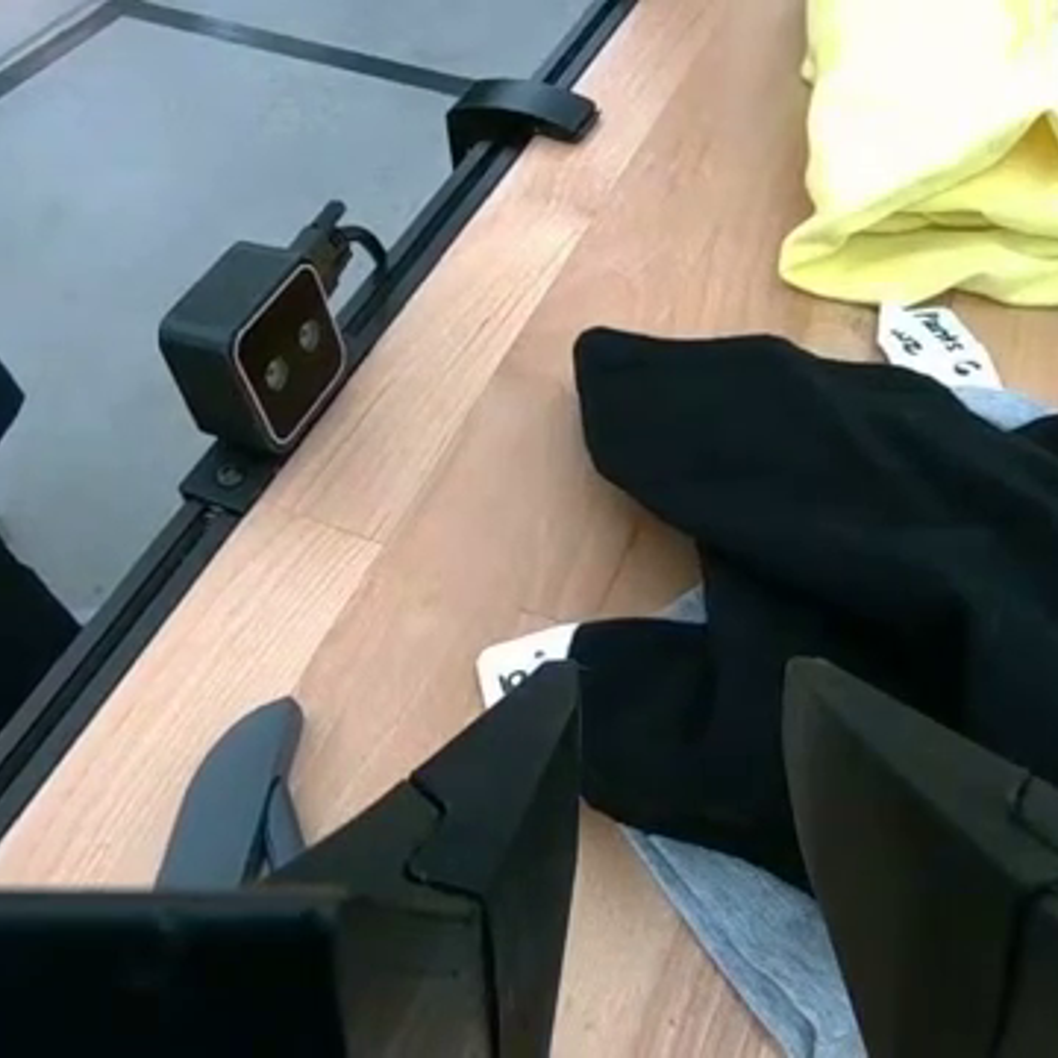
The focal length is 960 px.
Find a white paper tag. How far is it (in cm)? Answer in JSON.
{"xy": [924, 339], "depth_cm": 33.3}
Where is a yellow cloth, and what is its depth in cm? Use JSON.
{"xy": [988, 192], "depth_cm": 32.7}
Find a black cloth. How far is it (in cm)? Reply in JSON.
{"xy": [886, 495], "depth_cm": 25.1}
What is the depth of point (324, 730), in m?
0.250
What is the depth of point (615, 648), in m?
0.245
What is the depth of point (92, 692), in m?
0.256
